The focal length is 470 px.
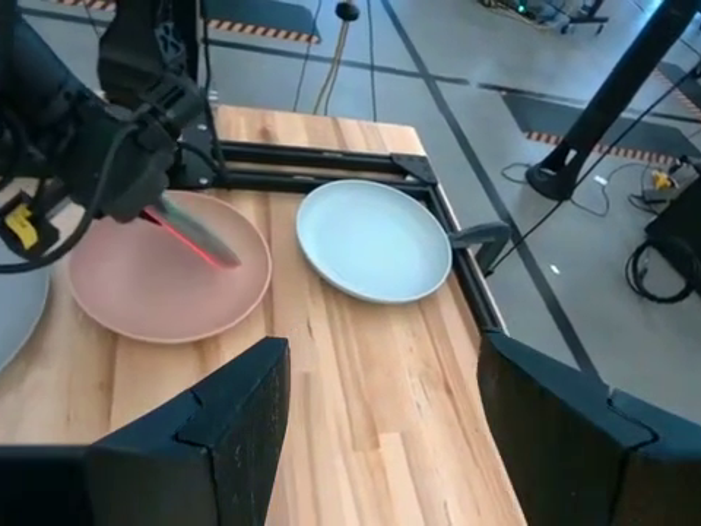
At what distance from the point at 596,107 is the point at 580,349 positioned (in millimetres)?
1172

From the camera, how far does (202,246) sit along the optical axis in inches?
18.70

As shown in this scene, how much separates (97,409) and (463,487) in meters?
0.337

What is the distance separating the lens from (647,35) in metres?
1.987

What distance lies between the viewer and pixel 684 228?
7.620ft

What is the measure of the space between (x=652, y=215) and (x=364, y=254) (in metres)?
2.794

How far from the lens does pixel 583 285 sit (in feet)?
7.182

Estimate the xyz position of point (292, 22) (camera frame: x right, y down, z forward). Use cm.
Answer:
(-39.0, -161.7, 319.3)

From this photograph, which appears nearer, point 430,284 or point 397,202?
point 430,284

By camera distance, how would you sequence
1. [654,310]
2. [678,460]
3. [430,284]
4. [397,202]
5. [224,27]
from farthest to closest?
[224,27] → [654,310] → [397,202] → [430,284] → [678,460]

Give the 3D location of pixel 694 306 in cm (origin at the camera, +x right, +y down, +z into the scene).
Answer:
(167.1, 21.0, 230.1)

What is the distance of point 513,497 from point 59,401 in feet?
1.376

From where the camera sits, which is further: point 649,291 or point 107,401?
point 649,291

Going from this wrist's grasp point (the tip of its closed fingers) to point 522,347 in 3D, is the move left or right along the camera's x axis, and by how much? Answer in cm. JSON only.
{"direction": "right", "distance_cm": 2.5}

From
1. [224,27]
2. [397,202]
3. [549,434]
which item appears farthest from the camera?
[224,27]

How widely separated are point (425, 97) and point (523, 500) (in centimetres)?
314.6

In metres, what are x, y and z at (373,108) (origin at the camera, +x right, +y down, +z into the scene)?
(0.128, -0.881, 2.725)

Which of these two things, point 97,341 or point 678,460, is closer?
point 678,460

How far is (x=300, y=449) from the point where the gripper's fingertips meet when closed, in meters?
0.352

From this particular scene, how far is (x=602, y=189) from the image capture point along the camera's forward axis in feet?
9.271

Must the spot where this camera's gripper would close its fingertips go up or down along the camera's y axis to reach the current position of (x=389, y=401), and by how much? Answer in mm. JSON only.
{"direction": "down", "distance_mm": 121}

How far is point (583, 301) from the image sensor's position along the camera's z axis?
2120 millimetres

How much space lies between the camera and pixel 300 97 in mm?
2611

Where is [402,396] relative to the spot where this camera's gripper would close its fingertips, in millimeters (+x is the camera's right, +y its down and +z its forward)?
(44, 119, 381)

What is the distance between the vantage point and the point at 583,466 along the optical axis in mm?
69

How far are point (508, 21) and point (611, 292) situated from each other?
334.0 cm

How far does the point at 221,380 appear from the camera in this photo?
7.7 centimetres
